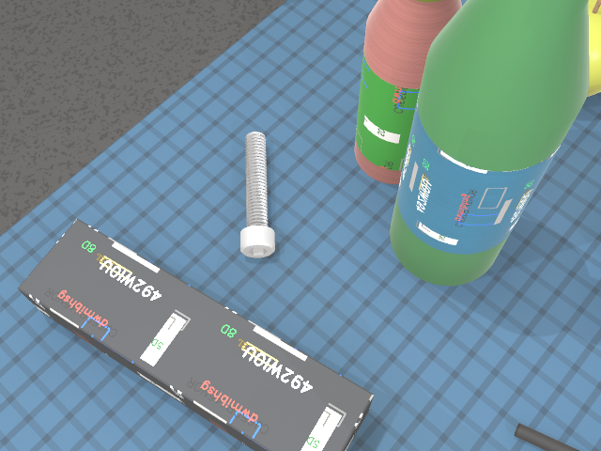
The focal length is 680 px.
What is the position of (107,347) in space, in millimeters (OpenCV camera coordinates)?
(-89, 56, 316)

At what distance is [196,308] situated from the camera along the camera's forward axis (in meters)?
0.322

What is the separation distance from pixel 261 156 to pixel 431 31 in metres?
0.131

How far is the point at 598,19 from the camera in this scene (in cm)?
37.4

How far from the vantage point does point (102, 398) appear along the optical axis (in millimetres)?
339

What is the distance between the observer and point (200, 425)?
1.090ft

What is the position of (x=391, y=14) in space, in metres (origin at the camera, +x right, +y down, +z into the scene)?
(0.039, -0.091, 0.293)

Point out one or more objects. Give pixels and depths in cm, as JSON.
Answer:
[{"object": "box", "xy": [194, 347], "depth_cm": 31.4}]

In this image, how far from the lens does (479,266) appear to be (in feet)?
1.136

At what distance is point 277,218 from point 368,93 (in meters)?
0.090

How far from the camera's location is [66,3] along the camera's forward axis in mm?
1332

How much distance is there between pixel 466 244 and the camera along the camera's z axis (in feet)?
1.044

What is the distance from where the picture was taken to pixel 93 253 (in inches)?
13.25

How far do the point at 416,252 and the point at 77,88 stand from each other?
1036mm

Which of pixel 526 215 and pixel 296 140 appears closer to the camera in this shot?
pixel 526 215

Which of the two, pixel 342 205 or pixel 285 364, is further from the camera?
pixel 342 205

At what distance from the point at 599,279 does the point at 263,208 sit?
184mm

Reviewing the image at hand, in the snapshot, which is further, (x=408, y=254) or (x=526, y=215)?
(x=526, y=215)
